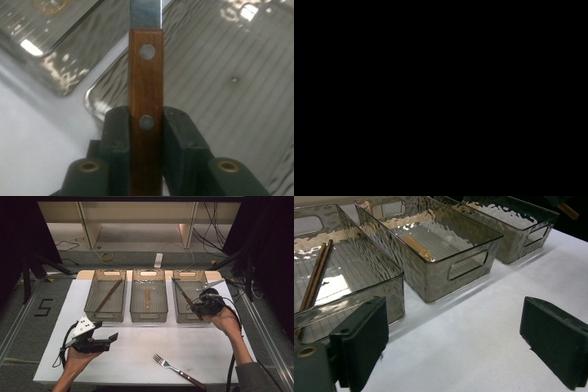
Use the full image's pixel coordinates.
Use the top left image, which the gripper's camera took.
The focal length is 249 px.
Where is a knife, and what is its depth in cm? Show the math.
Pixel: (145, 80)
Edges: (129, 109), (162, 109)
Size in the image = 162 − 129 = 33 px
Physical size ≈ 1.1 cm
Depth = focal length × physical size ÷ size in the image = 249 × 1.1 ÷ 33 = 8.3 cm
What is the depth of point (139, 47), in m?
0.08
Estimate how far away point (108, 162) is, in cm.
6.9
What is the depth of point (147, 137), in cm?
8.6
